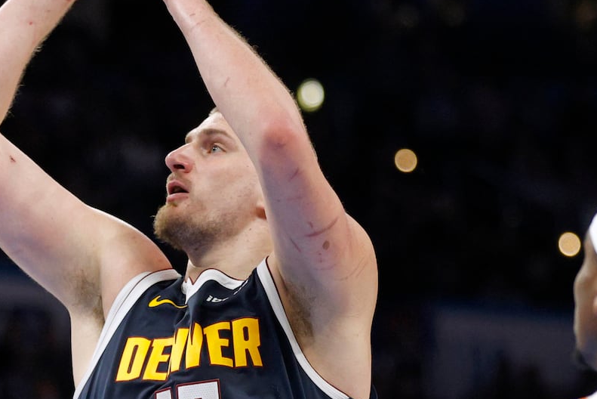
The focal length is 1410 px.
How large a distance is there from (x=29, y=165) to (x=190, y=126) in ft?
38.3

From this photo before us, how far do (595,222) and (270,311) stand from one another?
2.86 feet

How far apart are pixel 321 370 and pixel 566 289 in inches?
503

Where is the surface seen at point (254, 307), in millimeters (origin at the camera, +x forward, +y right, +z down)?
(3238, -100, 246)

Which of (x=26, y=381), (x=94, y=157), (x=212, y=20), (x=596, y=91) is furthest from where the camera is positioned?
(x=596, y=91)

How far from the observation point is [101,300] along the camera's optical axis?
137 inches

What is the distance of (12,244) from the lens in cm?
351

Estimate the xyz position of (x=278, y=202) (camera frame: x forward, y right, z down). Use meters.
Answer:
(2.99, -0.04, 0.01)

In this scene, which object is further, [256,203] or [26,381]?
[26,381]

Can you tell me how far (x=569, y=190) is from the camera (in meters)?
17.0

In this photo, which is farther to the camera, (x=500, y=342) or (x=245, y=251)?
(x=500, y=342)

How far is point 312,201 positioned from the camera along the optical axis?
298cm

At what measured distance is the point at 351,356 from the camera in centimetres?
316

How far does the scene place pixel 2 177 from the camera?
11.4 feet

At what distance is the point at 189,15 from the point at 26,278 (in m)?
9.58

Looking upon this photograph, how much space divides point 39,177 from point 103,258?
26cm

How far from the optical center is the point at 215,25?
315 centimetres

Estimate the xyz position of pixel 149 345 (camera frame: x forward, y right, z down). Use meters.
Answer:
(3.25, -0.34, 0.33)

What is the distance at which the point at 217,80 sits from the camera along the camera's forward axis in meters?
3.03

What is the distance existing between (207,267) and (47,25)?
2.62 ft

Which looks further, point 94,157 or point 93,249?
point 94,157

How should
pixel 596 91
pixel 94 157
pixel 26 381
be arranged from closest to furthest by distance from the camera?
pixel 26 381, pixel 94 157, pixel 596 91

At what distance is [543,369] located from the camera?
1523 centimetres
